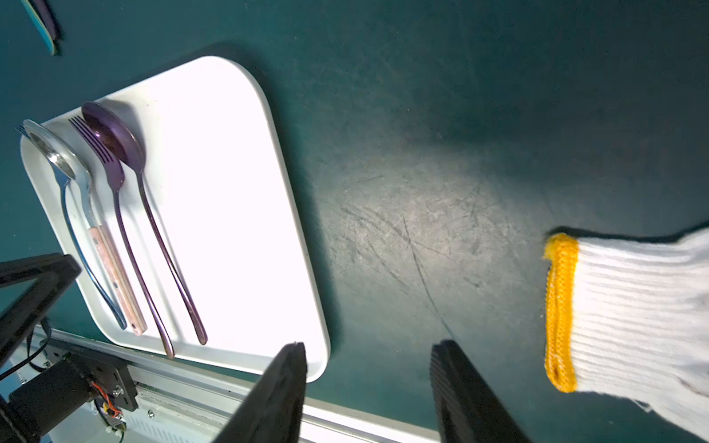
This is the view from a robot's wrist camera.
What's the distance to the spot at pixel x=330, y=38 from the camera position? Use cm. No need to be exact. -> 15 centimeters, roughly.
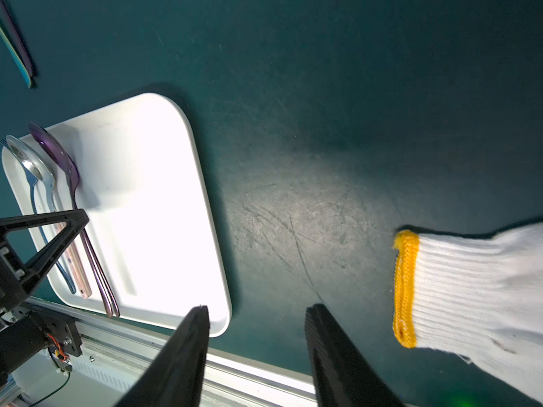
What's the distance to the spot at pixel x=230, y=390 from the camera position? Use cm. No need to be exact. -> 26 centimeters, roughly.
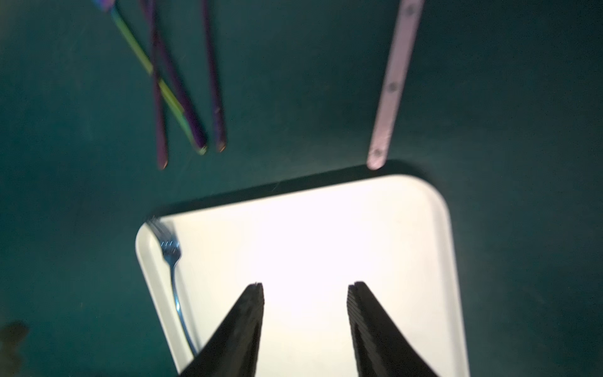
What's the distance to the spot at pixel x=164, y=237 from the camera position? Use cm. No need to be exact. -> 23 centimeters, roughly.
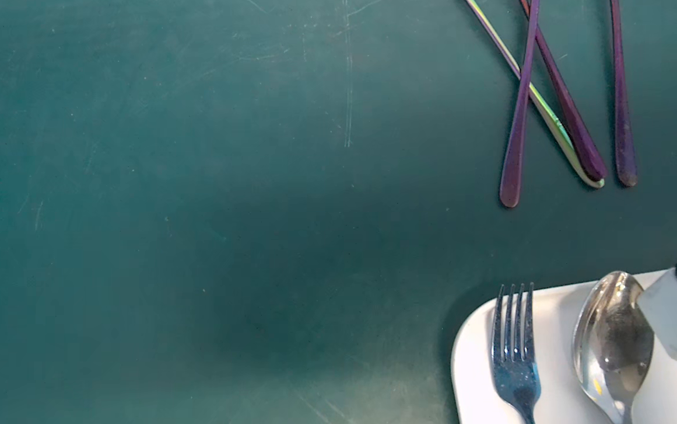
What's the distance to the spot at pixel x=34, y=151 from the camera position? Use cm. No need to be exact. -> 22 centimeters, roughly.
